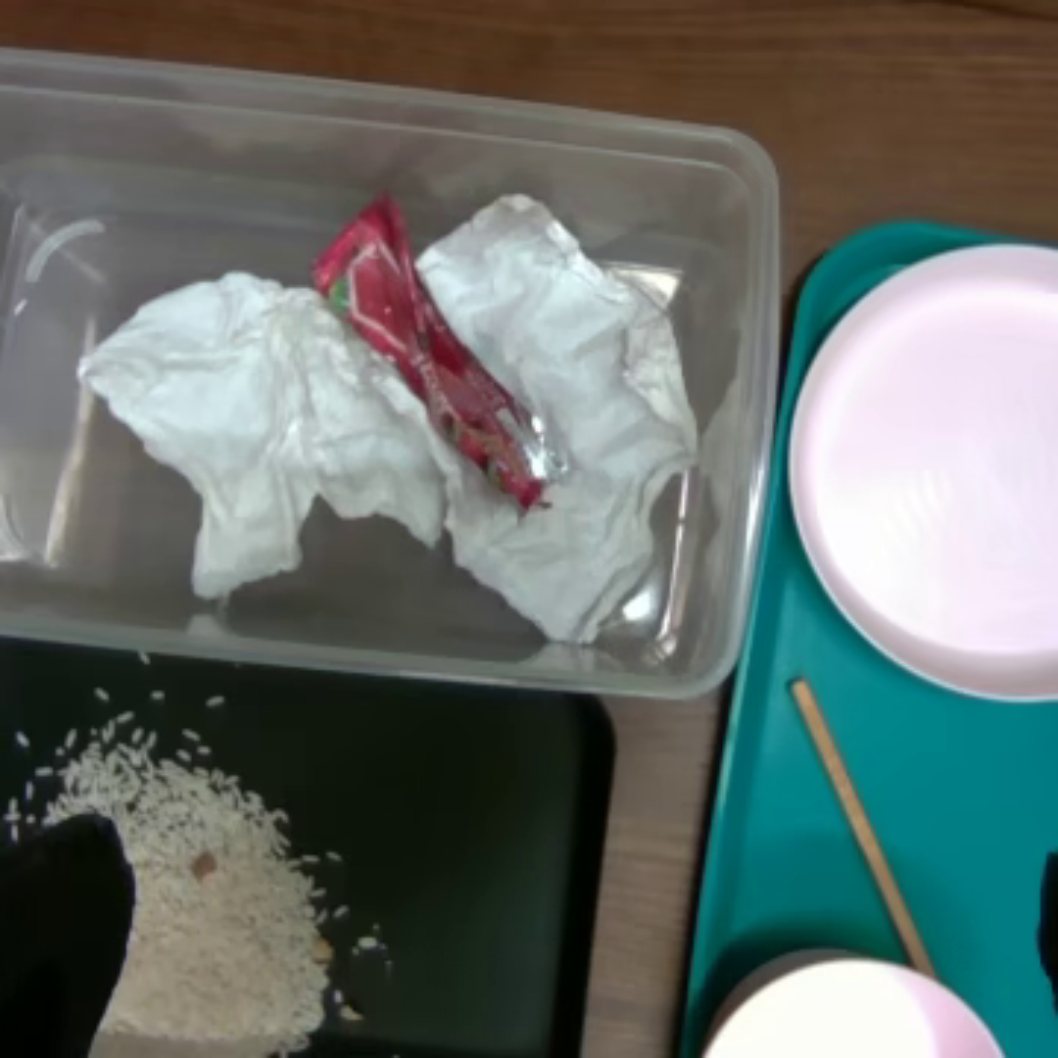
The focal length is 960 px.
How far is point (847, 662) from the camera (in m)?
0.40
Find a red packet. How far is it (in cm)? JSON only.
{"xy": [433, 348], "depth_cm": 36.3}
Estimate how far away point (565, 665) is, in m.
0.37
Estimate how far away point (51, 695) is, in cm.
39.0
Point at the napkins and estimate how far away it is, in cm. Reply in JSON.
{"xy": [283, 442], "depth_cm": 37.8}
